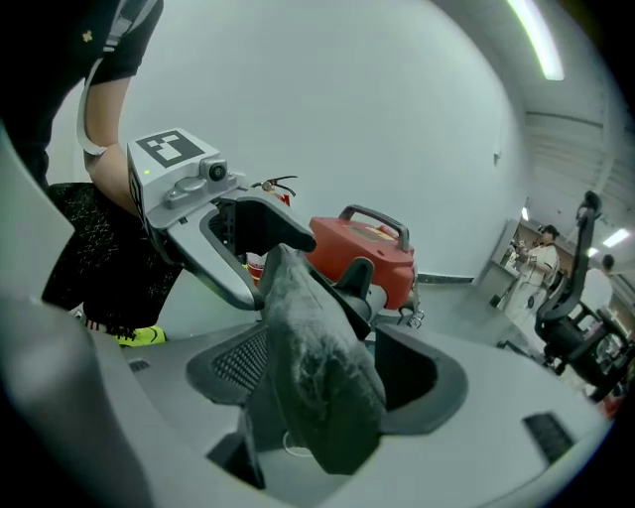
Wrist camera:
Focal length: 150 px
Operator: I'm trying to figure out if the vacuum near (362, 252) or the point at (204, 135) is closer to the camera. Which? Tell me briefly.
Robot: The vacuum near (362, 252), it seems.
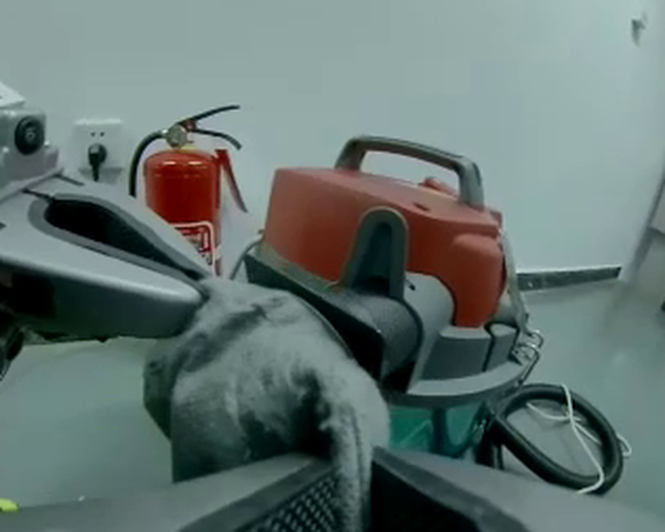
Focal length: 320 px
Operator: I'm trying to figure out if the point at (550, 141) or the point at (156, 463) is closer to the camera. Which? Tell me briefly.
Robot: The point at (156, 463), it seems.
